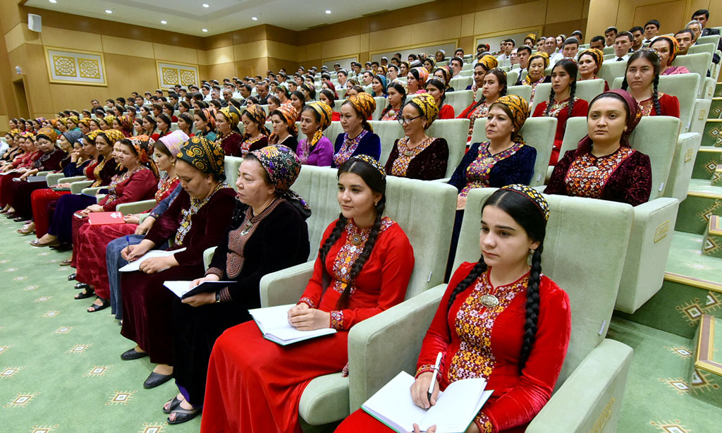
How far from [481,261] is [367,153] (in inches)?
69.6

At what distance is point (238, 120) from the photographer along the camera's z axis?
3.99 m

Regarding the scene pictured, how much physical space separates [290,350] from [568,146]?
1.85 metres

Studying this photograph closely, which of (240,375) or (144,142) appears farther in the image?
(144,142)

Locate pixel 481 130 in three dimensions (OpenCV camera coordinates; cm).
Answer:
(75, -53, 230)

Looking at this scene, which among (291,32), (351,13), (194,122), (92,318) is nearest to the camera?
(92,318)

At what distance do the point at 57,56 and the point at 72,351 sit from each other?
43.7ft

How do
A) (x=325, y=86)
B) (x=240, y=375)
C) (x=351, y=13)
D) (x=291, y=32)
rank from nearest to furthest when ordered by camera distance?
(x=240, y=375), (x=325, y=86), (x=351, y=13), (x=291, y=32)

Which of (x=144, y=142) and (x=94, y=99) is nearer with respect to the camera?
(x=144, y=142)

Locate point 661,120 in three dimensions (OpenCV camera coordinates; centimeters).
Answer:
(137, -44, 169)

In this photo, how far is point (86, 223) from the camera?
256 centimetres

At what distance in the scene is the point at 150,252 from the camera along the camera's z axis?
2.06 metres

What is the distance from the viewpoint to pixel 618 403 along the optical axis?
101cm

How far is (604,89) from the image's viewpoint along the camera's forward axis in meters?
3.02

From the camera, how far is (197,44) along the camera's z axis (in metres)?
14.9

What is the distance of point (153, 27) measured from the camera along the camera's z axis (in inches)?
530

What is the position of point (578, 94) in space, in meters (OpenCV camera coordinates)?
(1.69, -0.95, 2.89)

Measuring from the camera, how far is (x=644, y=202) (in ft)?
5.23

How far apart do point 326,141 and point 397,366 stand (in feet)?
6.81

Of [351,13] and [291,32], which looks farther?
[291,32]

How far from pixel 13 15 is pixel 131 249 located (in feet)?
46.4

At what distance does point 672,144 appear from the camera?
1679 mm

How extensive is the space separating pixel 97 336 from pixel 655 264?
285 cm
